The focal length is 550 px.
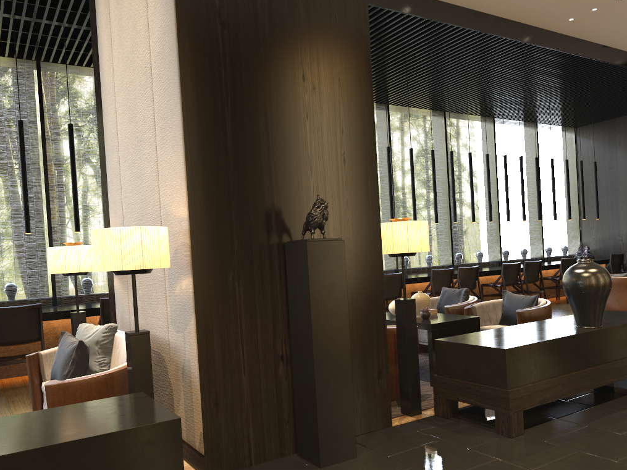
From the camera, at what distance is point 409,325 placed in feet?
12.1

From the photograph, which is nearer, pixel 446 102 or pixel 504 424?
pixel 504 424

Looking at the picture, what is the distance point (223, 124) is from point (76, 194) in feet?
13.6

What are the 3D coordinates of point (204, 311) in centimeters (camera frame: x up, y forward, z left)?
(-40, 284, 57)

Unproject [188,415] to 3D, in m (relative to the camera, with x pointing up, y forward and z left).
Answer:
(-1.03, 3.05, 0.71)

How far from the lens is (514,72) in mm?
9161

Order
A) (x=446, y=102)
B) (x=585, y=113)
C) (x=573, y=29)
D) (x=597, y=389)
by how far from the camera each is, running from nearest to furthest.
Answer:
(x=597, y=389)
(x=573, y=29)
(x=446, y=102)
(x=585, y=113)

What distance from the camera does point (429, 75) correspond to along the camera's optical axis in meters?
9.08

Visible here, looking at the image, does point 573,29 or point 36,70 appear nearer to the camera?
point 36,70

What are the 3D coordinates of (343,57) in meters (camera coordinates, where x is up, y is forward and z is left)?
(1.08, 3.42, -0.18)

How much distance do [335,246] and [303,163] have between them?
1.89 feet

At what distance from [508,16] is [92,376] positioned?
705 centimetres

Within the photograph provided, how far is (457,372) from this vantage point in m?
3.45

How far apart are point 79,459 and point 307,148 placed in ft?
6.67

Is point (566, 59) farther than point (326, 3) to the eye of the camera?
Yes

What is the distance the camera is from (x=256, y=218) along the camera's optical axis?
9.96 ft

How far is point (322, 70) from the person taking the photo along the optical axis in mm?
3337

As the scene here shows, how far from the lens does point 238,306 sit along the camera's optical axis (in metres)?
2.94

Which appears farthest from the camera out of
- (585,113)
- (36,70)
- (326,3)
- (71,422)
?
(585,113)

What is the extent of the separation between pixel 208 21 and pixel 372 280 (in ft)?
5.76

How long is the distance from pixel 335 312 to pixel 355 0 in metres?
1.97

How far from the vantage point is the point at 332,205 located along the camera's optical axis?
3.31 m

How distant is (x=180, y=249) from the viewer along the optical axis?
305 cm
